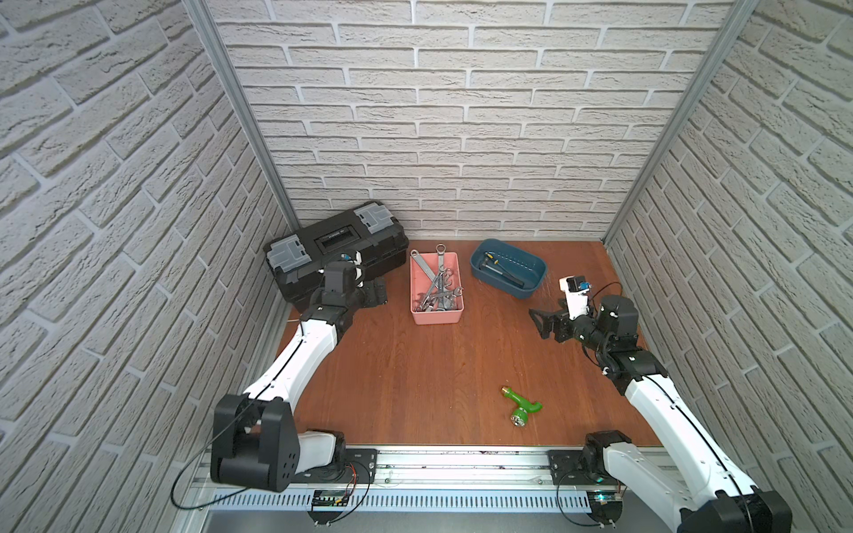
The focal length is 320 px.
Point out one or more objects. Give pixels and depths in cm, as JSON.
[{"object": "black yellow screwdriver", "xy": [488, 253], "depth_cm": 115.7}]
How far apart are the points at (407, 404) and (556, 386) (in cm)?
40.7
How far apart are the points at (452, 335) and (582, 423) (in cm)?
41.2
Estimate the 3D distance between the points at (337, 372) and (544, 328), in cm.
57.2
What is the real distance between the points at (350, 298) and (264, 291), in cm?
48.0
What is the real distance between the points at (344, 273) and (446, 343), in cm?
43.8
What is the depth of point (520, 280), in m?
1.10
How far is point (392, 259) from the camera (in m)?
1.04
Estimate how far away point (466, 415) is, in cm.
83.4
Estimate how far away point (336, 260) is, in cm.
94.5
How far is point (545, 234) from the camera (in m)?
1.27
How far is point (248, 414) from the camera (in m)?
0.45
